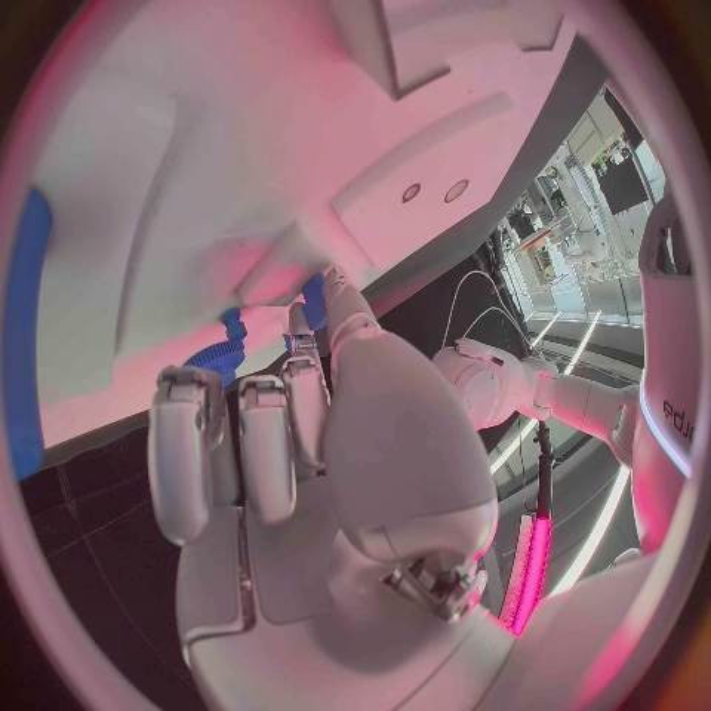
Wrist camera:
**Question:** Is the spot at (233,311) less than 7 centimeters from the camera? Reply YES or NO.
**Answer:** NO

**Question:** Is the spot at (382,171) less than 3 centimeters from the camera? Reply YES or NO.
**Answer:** NO

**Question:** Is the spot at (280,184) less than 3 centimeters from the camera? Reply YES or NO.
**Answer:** NO

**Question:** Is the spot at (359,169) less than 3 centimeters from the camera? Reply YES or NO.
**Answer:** NO

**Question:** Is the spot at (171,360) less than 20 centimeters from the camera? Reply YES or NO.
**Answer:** YES

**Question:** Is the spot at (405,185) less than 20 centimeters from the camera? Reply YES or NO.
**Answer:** YES

